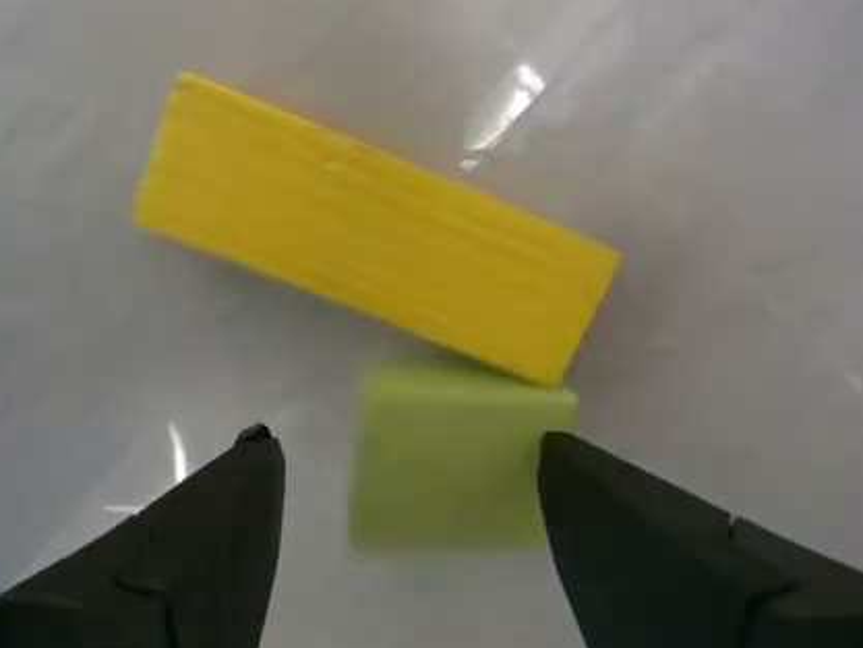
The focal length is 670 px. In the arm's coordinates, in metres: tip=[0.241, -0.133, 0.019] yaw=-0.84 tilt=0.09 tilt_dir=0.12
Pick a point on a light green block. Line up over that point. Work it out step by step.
Light green block: pixel (450, 456)
Where the gripper would land: (415, 458)
Error right in the picture ≈ 0.005 m
Error up in the picture ≈ 0.002 m
Picture right, in the arm's axes = (cos(yaw), sin(yaw)) = (cos(-0.84), sin(-0.84)) = (0.667, -0.745)
Picture up, in the arm's axes = (-sin(yaw), cos(yaw)) = (0.745, 0.667)
Move = error right × picture right + error up × picture up = 0.005 × (0.667, -0.745) + 0.002 × (0.745, 0.667) = (0.005, -0.002) m
Goal = tip + move = (0.241, -0.133) + (0.005, -0.002) = (0.246, -0.135) m
Distance to move = √(0.005² + (-0.002)²) = 0.005 m
Already lined up (within 0.02 m)? 0.005 < 0.02, so yes
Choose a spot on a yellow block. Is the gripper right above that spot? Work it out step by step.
Yellow block: pixel (369, 224)
Where the gripper would land: (415, 458)
Error right in the picture ≈ -0.008 m
Error up in the picture ≈ 0.038 m
Picture right, in the arm's axes = (cos(yaw), sin(yaw)) = (cos(-0.84), sin(-0.84)) = (0.667, -0.745)
Picture up, in the arm's axes = (-sin(yaw), cos(yaw)) = (0.745, 0.667)
Move = error right × picture right + error up × picture up = -0.008 × (0.667, -0.745) + 0.038 × (0.745, 0.667) = (0.023, 0.031) m
Goal = tip + move = (0.241, -0.133) + (0.023, 0.031) = (0.264, -0.102) m
Distance to move = √(0.023² + 0.031²) = 0.039 m
Lined up (within 0.02 m)? 0.039 ≥ 0.02, so no
